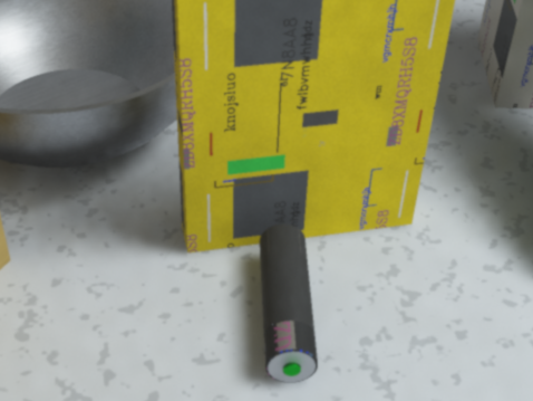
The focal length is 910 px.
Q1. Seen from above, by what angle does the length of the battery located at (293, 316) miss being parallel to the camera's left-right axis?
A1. 88 deg

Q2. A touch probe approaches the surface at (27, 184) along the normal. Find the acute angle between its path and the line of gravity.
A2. 0 deg

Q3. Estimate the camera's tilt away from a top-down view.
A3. 49 deg

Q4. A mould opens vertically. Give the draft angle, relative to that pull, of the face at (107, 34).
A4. 45 deg

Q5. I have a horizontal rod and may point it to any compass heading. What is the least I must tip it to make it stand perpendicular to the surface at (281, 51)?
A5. 0 deg

